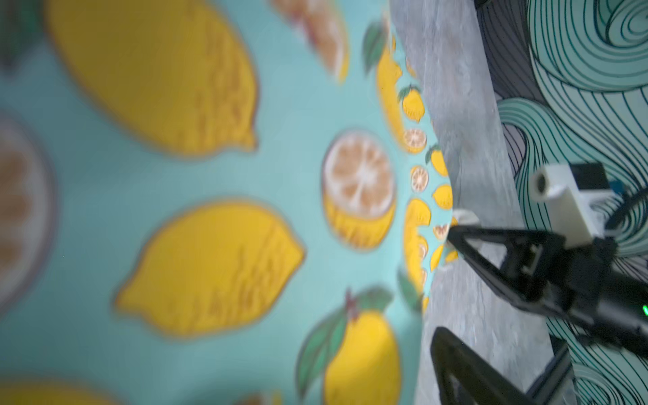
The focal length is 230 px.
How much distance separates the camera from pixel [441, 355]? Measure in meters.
0.087 m.

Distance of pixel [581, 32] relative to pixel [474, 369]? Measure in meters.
0.662 m.

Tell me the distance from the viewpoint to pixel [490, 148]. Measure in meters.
0.438 m.

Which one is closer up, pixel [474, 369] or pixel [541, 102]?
Pixel [474, 369].

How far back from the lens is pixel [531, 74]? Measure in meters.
0.483 m.

